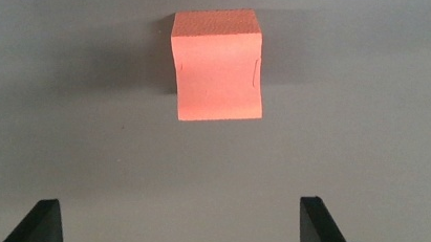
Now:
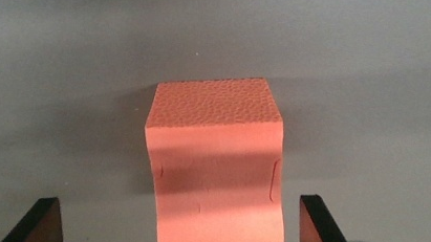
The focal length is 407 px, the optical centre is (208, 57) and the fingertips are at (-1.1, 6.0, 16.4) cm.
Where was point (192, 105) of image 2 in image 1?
[201, 24]
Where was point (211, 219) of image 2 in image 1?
[213, 99]
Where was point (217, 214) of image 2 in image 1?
[218, 95]
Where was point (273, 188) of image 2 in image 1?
[254, 77]
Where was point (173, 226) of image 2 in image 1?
[188, 104]
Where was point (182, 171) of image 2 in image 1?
[195, 66]
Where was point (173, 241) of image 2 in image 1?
[188, 114]
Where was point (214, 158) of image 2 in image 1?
[216, 57]
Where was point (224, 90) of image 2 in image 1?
[223, 16]
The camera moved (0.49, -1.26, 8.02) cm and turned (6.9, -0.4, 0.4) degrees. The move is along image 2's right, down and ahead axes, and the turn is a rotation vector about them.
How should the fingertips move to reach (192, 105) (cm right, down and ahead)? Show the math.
In image 1: (201, 24)
Lens distortion: small
Without the rotation = (201, 24) rotated by (-6.9, 0.4, -0.4) degrees = (204, 73)
Parallax in y = 73 - 105 = -32 px
Pixels from centre = 73 - 57 = 16 px
Depth = (focal length × move down - pixels from centre × move ahead) / parallax = (407 × (-1.26) - 16 × 8.02) / (-32) = (-512.82 - 128.32) / (-32) = -641.14 / (-32) = 20.0 cm
Right of the camera = (x - centre x) × depth / focal length = (192 - 208) × 20.0 / 407 = -0.8 cm
Down from the camera = (y - centre y) × depth / focal length = (105 - 57) × 20.0 / 407 = 2.4 cm
From the fingertips = (right, down, depth) - fingertips = (-0.8, 2.4, 20.0) - (-1.1, 6.0, 16.4) = (0.3, -3.6, 3.6) cm
Between the fingers? no
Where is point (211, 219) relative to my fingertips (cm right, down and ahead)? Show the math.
In image 1: (213, 99)
Lens distortion: small
Without the rotation = (213, 99) rotated by (-6.9, 0.4, -0.4) degrees = (216, 149)
Parallax in y = 149 - 219 = -70 px
Pixels from centre = 149 - 57 = 92 px
Depth = (focal length × move down - pixels from centre × move ahead) / parallax = (407 × (-1.26) - 92 × 8.02) / (-70) = (-512.82 - 737.84) / (-70) = -1250.66 / (-70) = 17.9 cm
Right of the camera = (x - centre x) × depth / focal length = (211 - 208) × 17.9 / 407 = 0.1 cm
Down from the camera = (y - centre y) × depth / focal length = (219 - 57) × 17.9 / 407 = 7.1 cm
From the fingertips = (right, down, depth) - fingertips = (0.1, 7.1, 17.9) - (-1.1, 6.0, 16.4) = (1.2, 1.1, 1.5) cm
Between the fingers? maybe
